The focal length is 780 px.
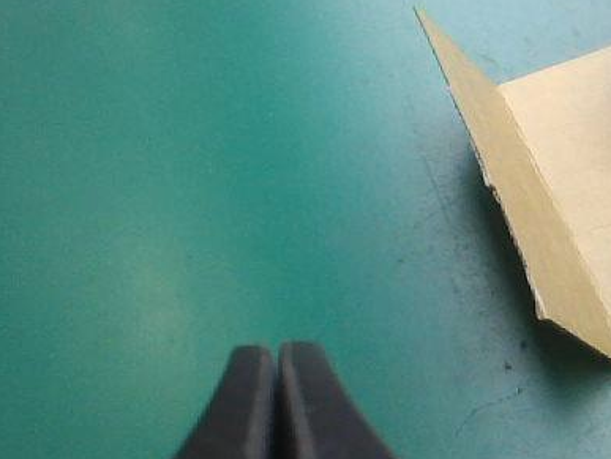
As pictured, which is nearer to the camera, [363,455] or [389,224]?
[363,455]

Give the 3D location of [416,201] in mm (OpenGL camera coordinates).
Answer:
(61, 16, -433)

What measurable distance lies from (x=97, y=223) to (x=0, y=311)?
78mm

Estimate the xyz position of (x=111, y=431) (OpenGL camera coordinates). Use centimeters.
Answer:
(-10.3, -10.7, -41.5)

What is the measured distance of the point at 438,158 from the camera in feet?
1.450

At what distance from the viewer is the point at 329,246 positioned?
1.423ft

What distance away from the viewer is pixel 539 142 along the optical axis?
428 mm

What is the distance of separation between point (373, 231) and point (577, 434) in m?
0.142

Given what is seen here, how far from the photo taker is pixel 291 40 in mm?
515

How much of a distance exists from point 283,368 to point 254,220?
349 mm

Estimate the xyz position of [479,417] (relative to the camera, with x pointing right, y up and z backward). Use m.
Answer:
(0.080, -0.087, -0.371)

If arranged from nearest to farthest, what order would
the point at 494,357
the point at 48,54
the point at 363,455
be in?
the point at 363,455 < the point at 494,357 < the point at 48,54

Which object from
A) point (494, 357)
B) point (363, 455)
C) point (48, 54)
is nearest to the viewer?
point (363, 455)

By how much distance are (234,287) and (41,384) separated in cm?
12.2

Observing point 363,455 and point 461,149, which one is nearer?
point 363,455

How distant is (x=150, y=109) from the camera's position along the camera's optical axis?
51.9 centimetres

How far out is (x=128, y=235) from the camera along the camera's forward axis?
47.3cm

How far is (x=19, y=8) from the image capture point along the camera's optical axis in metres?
0.607

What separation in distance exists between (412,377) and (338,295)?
59 mm

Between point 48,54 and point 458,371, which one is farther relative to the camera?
point 48,54

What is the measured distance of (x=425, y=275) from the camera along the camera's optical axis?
1.347ft

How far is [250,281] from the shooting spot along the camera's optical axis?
437 millimetres

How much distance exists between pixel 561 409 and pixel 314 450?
30.5 centimetres
